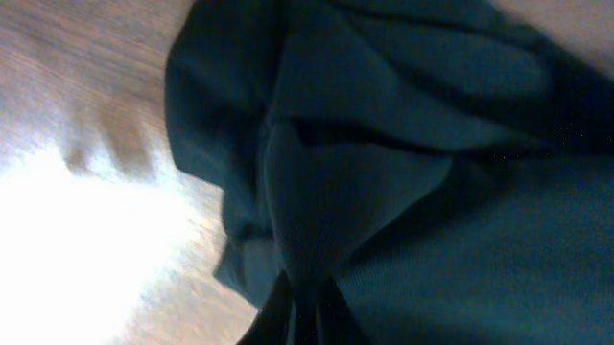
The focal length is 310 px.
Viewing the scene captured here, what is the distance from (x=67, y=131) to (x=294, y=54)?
0.163 meters

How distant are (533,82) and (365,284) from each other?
13.9 cm

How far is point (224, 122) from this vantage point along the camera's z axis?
18.2 centimetres

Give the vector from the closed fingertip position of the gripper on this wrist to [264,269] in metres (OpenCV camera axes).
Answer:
(-0.023, 0.023, 0.089)

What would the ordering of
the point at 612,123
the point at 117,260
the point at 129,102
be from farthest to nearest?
the point at 117,260
the point at 129,102
the point at 612,123

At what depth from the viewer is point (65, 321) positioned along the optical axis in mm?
237

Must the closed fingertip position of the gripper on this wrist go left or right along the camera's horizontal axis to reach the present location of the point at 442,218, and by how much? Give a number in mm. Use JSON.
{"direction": "right", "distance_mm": 75}

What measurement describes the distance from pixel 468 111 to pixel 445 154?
26 millimetres

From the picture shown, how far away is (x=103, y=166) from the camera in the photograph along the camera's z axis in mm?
210

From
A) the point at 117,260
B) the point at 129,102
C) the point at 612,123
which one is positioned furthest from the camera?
the point at 117,260

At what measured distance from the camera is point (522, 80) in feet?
0.530

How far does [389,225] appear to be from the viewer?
0.170 metres

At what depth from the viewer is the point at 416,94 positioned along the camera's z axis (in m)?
0.170

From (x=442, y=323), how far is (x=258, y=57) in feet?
0.612

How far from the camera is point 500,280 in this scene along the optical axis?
6.63 inches

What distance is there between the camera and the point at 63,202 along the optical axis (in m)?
0.219

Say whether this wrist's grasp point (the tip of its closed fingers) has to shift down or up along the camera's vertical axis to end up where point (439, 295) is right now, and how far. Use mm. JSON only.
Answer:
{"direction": "down", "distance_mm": 34}

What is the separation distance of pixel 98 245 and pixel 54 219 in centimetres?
3.8

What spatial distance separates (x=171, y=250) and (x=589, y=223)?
0.803 ft

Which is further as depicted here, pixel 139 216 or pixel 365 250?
pixel 139 216

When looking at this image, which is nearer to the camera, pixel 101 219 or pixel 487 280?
pixel 487 280

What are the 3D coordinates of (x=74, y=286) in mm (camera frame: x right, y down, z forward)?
(-172, 86, 230)

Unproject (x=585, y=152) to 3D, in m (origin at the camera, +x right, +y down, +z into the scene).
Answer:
(0.145, -0.010, 0.159)

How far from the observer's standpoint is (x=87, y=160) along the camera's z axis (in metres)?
0.211

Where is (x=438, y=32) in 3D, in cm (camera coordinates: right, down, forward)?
(7.1, -7.3, 16.3)

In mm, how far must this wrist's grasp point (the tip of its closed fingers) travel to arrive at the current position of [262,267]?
96
